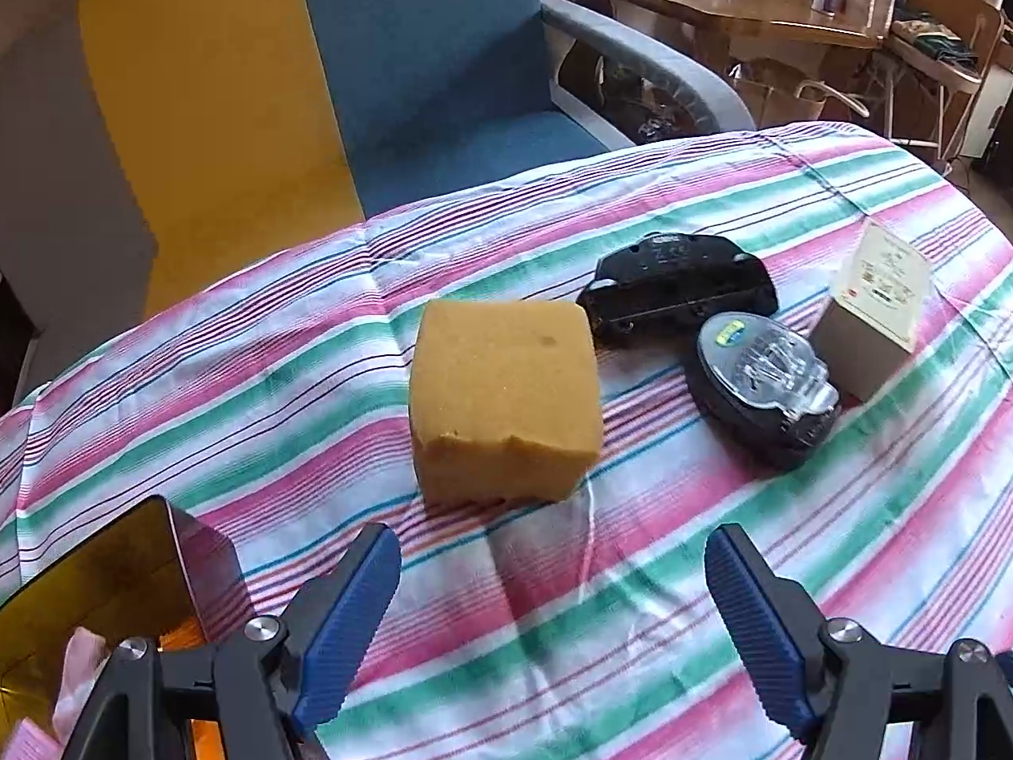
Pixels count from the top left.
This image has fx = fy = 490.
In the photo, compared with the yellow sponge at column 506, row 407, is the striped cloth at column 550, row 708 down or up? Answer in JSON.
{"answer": "down"}
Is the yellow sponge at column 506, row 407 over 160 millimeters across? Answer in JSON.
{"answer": false}
